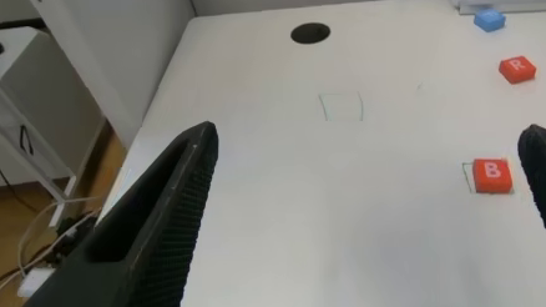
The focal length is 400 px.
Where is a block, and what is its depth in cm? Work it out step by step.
Position in the image: (489, 169)
Endpoints: (474, 175), (510, 175)
Span in the image = 510 - 474 = 36 px
Physical span ≈ 3.3 cm
Distance from the camera = focal length × physical span / span in the image = 400 × 3.3 / 36 = 36.7 cm
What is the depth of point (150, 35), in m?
0.53
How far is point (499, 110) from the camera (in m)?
0.45
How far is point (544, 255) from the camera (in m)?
0.33
